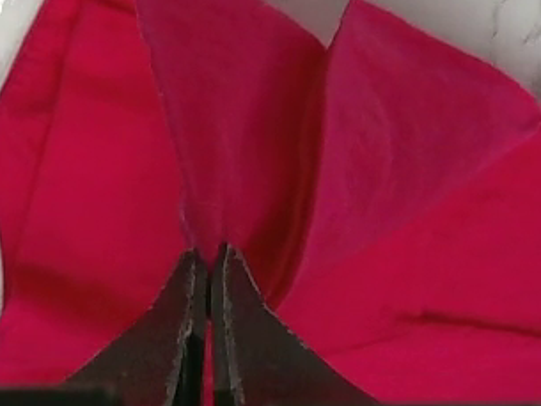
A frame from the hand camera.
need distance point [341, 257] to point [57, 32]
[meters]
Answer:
roughly 0.167 m
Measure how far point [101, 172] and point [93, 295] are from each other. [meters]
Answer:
Around 0.058 m.
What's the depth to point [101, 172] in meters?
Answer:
Point [101, 172] sits about 0.309 m away.
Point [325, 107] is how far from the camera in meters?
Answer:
0.287 m or so.
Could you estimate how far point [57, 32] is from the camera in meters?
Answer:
The camera is 0.285 m from point [57, 32].
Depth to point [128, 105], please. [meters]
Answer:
Around 0.300 m.
